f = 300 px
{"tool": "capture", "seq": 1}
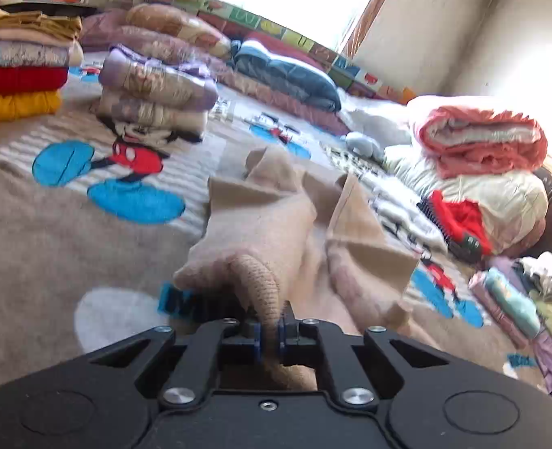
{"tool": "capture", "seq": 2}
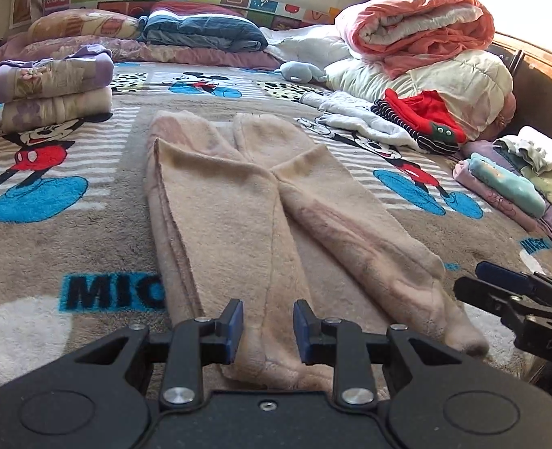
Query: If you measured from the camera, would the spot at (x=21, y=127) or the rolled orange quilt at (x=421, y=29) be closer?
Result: The spot at (x=21, y=127).
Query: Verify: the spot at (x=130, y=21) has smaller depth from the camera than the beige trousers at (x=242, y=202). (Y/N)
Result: N.
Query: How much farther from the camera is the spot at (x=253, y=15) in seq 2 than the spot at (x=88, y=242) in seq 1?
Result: 1.210 metres.
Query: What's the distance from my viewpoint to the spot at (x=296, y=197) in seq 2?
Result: Approx. 0.269 metres.
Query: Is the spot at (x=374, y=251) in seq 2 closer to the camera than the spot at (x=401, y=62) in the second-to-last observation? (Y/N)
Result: Y.
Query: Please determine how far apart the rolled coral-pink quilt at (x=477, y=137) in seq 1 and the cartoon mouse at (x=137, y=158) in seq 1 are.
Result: Approx. 1.066 metres.
